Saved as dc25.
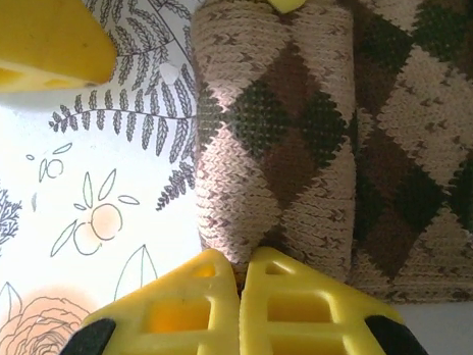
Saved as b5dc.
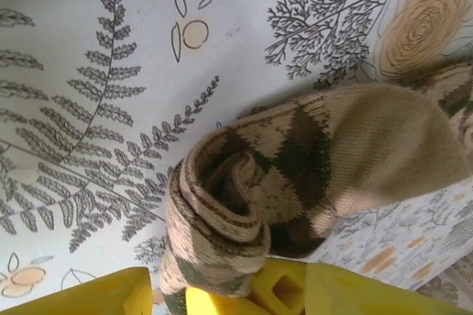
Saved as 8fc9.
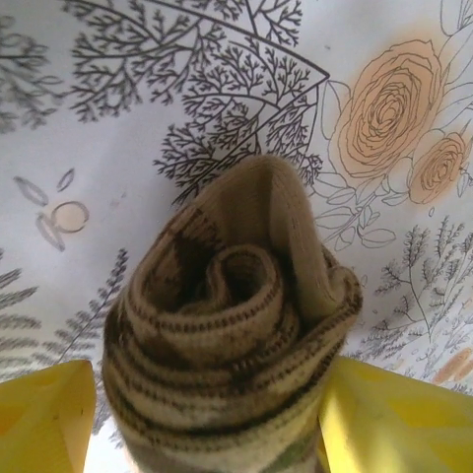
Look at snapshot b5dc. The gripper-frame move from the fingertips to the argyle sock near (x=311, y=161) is 2.9 centimeters right, 1.4 centimeters up and 4.3 centimeters forward.
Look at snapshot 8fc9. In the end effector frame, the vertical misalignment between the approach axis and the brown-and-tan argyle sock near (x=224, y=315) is 2.6 centimeters up.
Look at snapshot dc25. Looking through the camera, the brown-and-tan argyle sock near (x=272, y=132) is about 8.7 centimeters away.
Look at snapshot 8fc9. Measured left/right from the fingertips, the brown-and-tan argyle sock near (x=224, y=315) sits 0.3 centimeters right.
